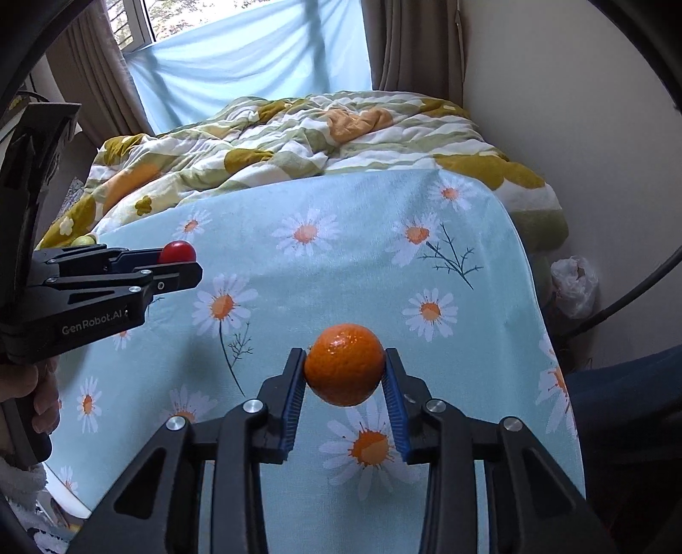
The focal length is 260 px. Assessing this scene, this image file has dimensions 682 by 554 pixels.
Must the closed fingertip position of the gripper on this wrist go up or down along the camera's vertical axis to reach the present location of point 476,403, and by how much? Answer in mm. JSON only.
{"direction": "down", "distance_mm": 36}

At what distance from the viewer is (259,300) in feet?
0.658

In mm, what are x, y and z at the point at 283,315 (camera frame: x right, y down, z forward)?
(-43, 18, 191)

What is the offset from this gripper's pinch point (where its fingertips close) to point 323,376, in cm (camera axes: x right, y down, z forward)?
(-0.8, -0.2, -2.8)

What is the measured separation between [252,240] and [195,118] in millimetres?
1523

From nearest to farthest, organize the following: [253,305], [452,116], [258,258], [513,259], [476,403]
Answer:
1. [476,403]
2. [513,259]
3. [253,305]
4. [258,258]
5. [452,116]

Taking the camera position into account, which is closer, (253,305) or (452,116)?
(253,305)

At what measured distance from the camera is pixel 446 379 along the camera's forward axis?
0.153 meters

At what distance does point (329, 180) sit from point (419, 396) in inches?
9.87

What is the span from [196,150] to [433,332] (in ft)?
3.138

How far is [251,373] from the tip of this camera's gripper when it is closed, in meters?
0.079

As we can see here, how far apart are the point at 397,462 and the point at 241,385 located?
4.54 inches

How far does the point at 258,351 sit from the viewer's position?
178 millimetres

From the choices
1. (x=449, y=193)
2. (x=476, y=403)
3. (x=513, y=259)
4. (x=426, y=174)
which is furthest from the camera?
(x=426, y=174)

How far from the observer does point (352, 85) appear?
42.92 inches

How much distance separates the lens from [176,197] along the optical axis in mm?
613

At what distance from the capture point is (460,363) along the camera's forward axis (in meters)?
0.158

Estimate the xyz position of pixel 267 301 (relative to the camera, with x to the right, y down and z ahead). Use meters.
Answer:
(-0.058, 0.008, 0.199)

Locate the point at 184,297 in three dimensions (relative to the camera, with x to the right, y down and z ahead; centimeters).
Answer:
(-14.4, 0.6, 21.0)

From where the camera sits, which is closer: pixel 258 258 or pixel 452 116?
pixel 258 258

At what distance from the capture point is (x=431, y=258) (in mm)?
204

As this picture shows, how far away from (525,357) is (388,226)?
15.6cm

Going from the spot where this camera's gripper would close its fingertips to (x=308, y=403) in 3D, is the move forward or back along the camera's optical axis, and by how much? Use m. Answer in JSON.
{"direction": "forward", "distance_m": 0.027}

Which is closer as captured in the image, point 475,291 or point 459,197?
point 475,291

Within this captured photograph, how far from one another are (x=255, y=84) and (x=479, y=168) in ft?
4.267

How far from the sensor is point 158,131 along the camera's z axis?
1071 mm

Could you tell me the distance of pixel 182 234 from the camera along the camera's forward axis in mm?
258
